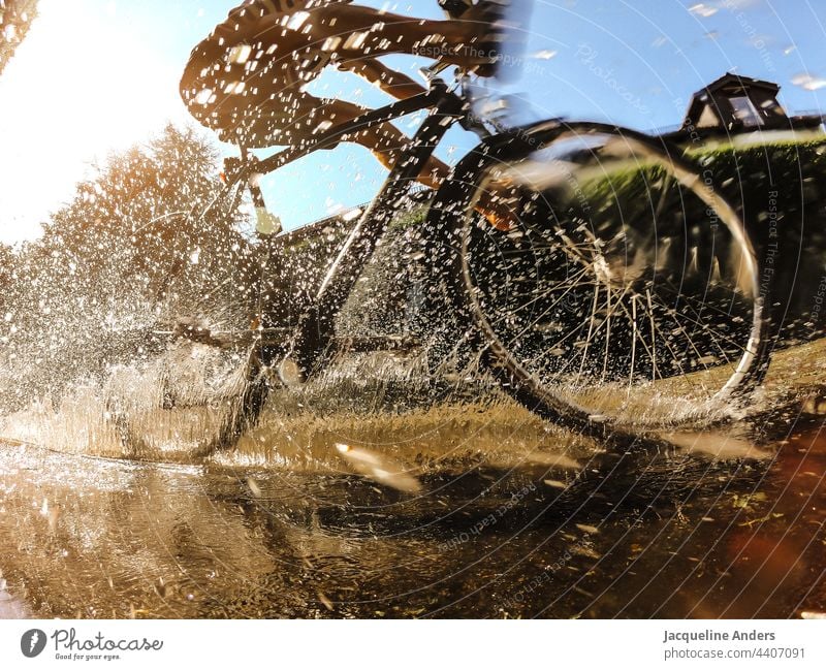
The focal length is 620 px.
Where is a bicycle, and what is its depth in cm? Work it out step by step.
Location: (545, 281)
Opposite edges: (219, 198), (760, 297)
Apparent size = sqrt((760 - 219)^2 + (297 - 198)^2) = 550 px
Physical size ≈ 115.5 cm
Distance = focal length * physical size / apparent size = 620 * 115.5 / 550 = 130.2 cm
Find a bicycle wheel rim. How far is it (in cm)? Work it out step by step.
Location: (603, 382)
Opposite edges: (465, 297), (762, 332)
Apparent size = sqrt((762 - 465)^2 + (332 - 297)^2) = 299 px
Physical size ≈ 59.7 cm
Distance = focal length * physical size / apparent size = 620 * 59.7 / 299 = 123.8 cm
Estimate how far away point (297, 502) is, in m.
1.478
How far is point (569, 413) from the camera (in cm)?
132.3
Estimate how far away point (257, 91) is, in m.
1.686
